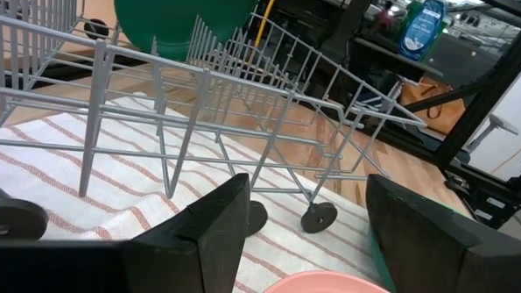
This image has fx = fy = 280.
lateral offset of the cloth at pixel (x=124, y=206) from the gripper fingers in m? Digits only. Positive means right.
-0.149
lateral offset of the peach-pink plate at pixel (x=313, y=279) from the gripper fingers in m? Digits only. Use signs: + is right.
0.018
If the hand keeps moving straight where it points, how far until the fingertips are level with the cloth at pixel (x=124, y=206) in m? Digits only.
0.123
Find the gripper-frame vertical offset from the pointing axis to the cloth at pixel (x=124, y=206). (Unit: m) Digits only. Use signs: + is down.
0.091
